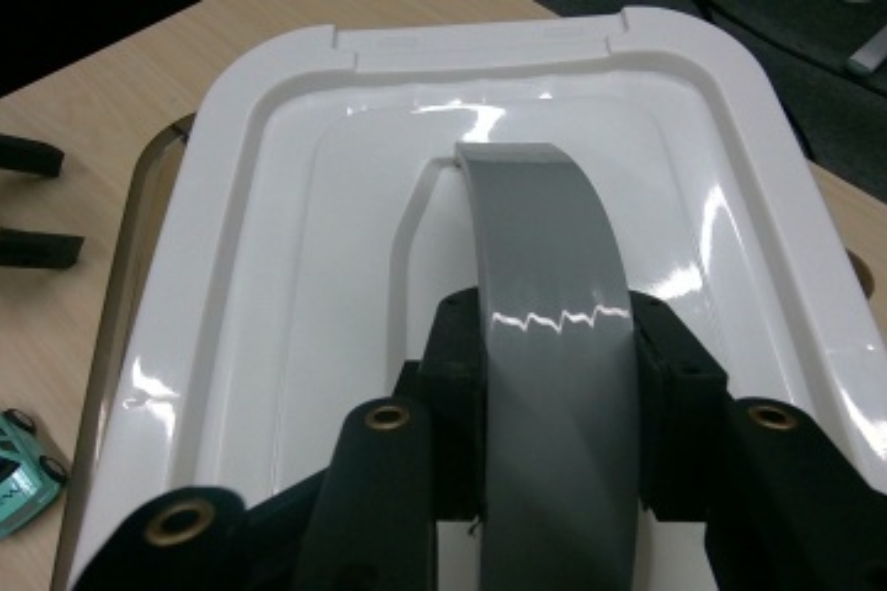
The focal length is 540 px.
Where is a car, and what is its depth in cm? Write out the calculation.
Pixel: (13, 476)
Edges: (23, 412), (23, 525)
Size in pixels = 525 - 412 = 113 px
Real size ≈ 5.9 cm
Depth = focal length * real size / size in pixels = 540 * 5.9 / 113 = 28.2 cm
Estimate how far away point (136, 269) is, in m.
0.339
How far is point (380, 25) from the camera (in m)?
0.467
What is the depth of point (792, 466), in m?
0.059
